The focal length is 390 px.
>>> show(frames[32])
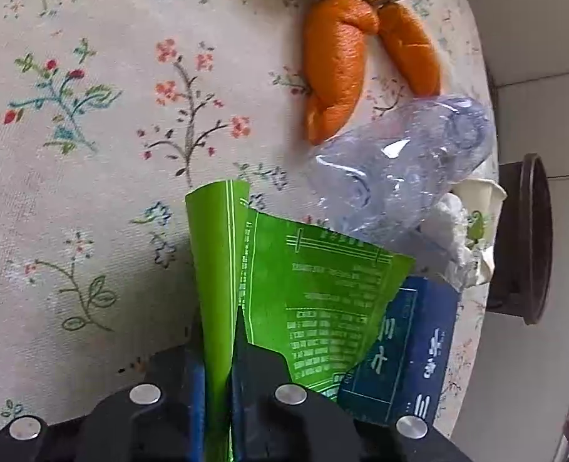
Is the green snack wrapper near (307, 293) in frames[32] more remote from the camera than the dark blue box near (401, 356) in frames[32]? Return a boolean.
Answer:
false
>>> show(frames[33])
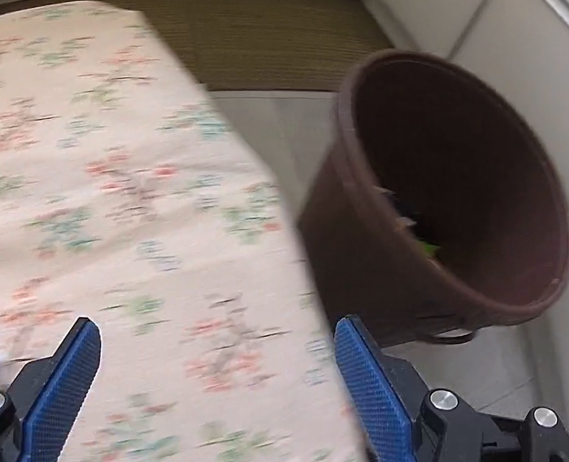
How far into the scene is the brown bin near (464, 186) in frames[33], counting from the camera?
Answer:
43.3 cm
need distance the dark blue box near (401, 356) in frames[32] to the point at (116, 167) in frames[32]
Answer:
15.8 cm
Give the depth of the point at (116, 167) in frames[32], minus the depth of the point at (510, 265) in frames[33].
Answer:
-23.3 cm
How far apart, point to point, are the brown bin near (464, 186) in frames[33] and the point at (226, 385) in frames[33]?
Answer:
37.1 cm
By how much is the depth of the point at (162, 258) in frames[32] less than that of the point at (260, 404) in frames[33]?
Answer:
5.8 cm
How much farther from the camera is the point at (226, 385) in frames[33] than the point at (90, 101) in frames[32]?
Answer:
7.6 cm
